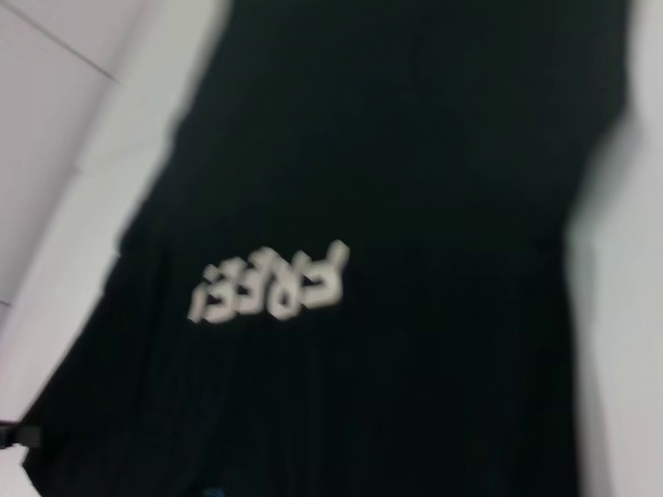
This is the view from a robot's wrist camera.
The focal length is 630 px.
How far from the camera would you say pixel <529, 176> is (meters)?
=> 0.358 meters
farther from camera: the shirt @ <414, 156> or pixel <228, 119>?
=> Pixel <228, 119>
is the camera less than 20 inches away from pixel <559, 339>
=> Yes
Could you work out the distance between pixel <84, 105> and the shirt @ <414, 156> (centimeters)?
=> 79.2 centimeters
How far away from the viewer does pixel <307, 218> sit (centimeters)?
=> 49.1 centimeters
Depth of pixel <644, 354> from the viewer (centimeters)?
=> 27.2 centimeters
